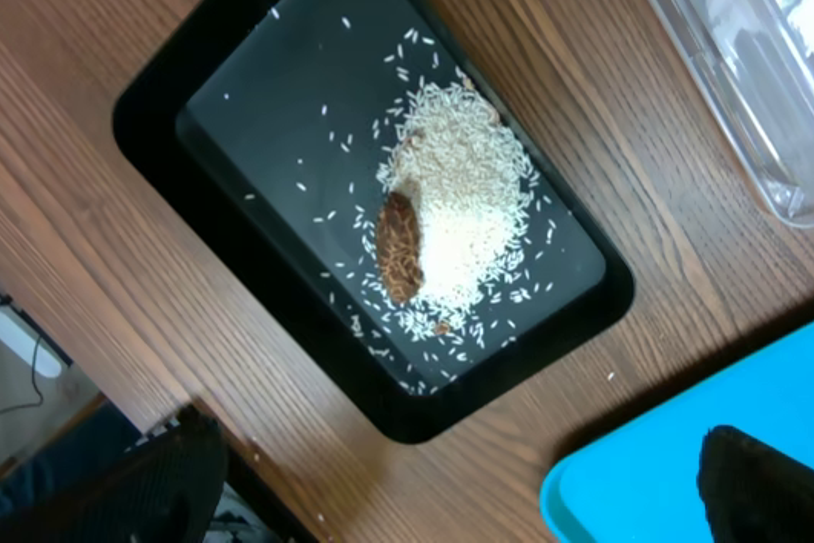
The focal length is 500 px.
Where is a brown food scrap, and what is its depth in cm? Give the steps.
Pixel: (399, 238)
Endpoints: (394, 192), (402, 302)
Size in pixels = √((402 - 394)² + (302 - 192)²) = 110 px
Physical size ≈ 6.7 cm
Distance from the camera = focal length × physical size / size in pixels = 500 × 6.7 / 110 = 30.5 cm
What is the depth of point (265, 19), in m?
0.282
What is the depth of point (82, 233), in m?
0.342
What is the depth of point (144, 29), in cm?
29.3
